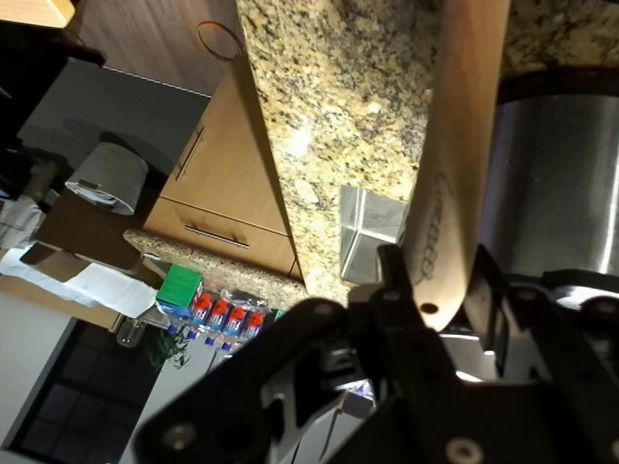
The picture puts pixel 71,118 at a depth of 3.0 metres.
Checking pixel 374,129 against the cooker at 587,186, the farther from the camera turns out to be pixel 374,129.
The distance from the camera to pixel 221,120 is 1.6 metres.
